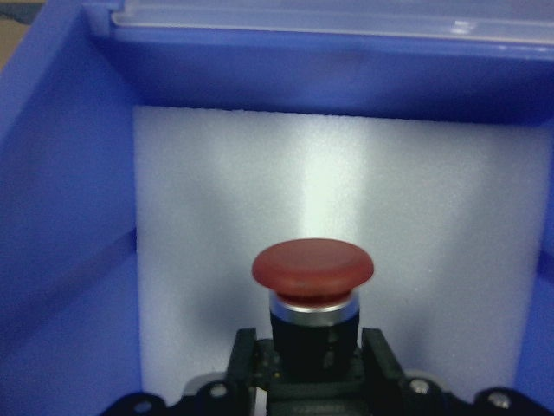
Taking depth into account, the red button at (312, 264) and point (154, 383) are 10.9 cm apart.
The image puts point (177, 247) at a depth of 17.7 cm.
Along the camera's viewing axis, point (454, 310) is 17.8 cm out.
